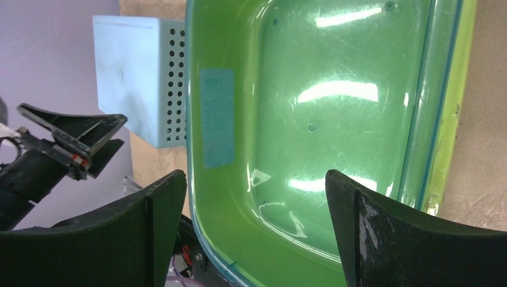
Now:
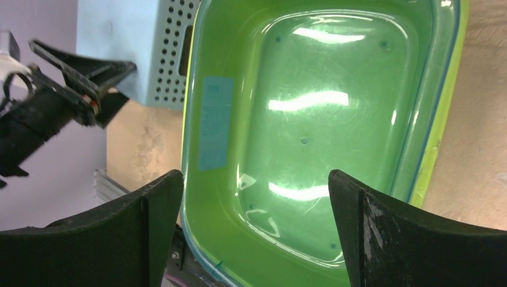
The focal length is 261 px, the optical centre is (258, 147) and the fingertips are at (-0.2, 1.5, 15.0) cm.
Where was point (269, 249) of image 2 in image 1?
[287, 247]
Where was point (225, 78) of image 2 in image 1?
[224, 70]
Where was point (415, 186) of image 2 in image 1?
[433, 165]
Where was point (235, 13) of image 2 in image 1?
[227, 2]
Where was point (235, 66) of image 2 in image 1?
[234, 56]
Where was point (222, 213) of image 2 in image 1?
[236, 212]
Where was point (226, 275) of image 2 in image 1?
[240, 276]
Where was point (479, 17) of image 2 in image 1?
out of view
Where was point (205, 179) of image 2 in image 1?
[213, 176]
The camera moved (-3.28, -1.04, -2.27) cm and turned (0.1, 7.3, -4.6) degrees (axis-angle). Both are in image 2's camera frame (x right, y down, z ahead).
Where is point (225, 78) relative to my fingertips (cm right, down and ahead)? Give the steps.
In image 1: (224, 70)
Lens distortion: small
Without the rotation = (224, 70) rotated by (-0.1, -7.3, 4.6) degrees = (196, 65)
Disparity in x = 196 - 225 = -29 px
Pixels from centre = 196 - 258 = -62 px
Depth = (focal length × move right - pixels from centre × move ahead) / disparity = (261 × (-3.28) - (-62) × (-2.27)) / (-29) = (-856.08 - 140.74) / (-29) = -996.82 / (-29) = 34.4 cm
Right of the camera = (x - centre x) × depth / focal length = (225 - 258) × 34.4 / 261 = -4.3 cm
Down from the camera = (y - centre y) × depth / focal length = (78 - 147) × 34.4 / 261 = -9.1 cm
From the fingertips = (right, down, depth) - fingertips = (-4.3, -9.1, 34.4) - (-0.2, 1.5, 15.0) = (-4.1, -10.6, 19.4) cm
If I closed now, would that point be between the fingertips? no
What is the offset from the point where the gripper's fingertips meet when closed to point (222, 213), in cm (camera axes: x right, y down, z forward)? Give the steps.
In image 1: (236, 212)
Lens distortion: small
Without the rotation = (236, 212) rotated by (-0.1, -7.3, 4.6) degrees = (197, 210)
Disparity in x = 197 - 222 = -25 px
Pixels from centre = 197 - 258 = -61 px
Depth = (focal length × move right - pixels from centre × move ahead) / disparity = (261 × (-3.28) - (-61) × (-2.27)) / (-25) = (-856.08 - 138.47) / (-25) = -994.55 / (-25) = 39.8 cm
Right of the camera = (x - centre x) × depth / focal length = (222 - 258) × 39.8 / 261 = -5.5 cm
Down from the camera = (y - centre y) × depth / focal length = (213 - 147) × 39.8 / 261 = 10.1 cm
From the fingertips = (right, down, depth) - fingertips = (-5.5, 10.1, 39.8) - (-0.2, 1.5, 15.0) = (-5.3, 8.6, 24.8) cm
If I closed now, would that point be between the fingertips? no
